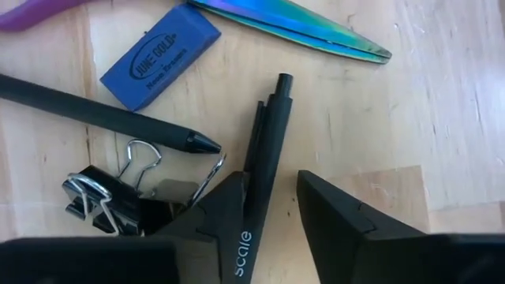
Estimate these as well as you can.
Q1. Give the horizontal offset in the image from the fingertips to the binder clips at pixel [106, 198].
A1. left: 0.054 metres

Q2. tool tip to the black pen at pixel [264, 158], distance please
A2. approx. 0.031 metres

